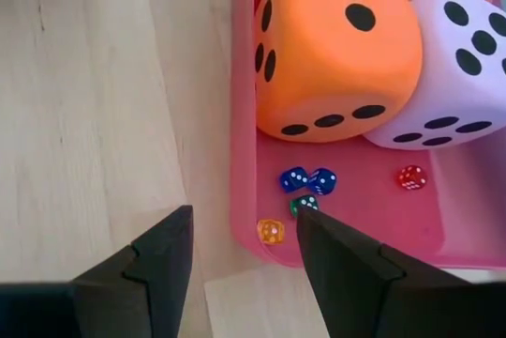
Prompt: is the pink tray at pixel (450, 223) to the right of the robot's gripper?
Options: No | Yes
Response: Yes

Prompt: Quick one: left or right to back the gripper off from the orange die at pixel (337, 47)?
Options: left | right
Response: left

Prompt: Using the orange die at pixel (337, 47) as the origin, is the pink tray at pixel (450, 223) up or down along the image's vertical axis?
Options: up | down
Response: down

Prompt: Would the fingertips undershoot the level of the pink tray at pixel (450, 223) were the gripper moved 5 centimeters forward along its axis?
Options: No | Yes
Response: Yes

Prompt: When the orange die at pixel (337, 47) is the comparison point, does the pink tray at pixel (450, 223) sit farther from the camera or closer to it?
Options: closer | farther
Response: farther

